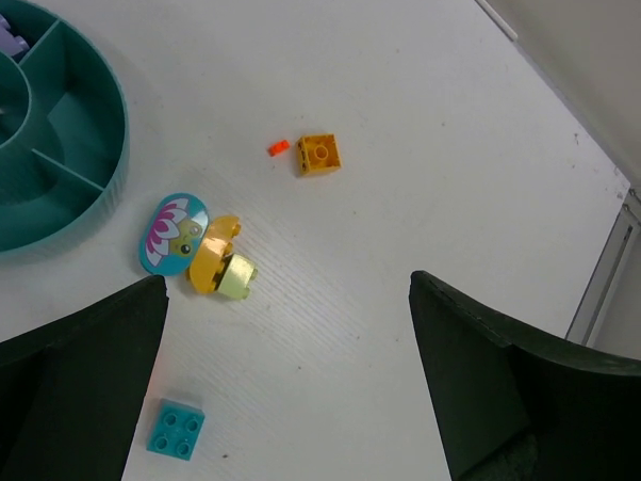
Which way, and how far, should the hand shift sideways to be centered on the yellow lego at (317, 150) (mm)? Use signs: + is right. 20
Would a 89mm advance of the TCP along its approach vector fall short of the yellow lego at (317, 150)? yes
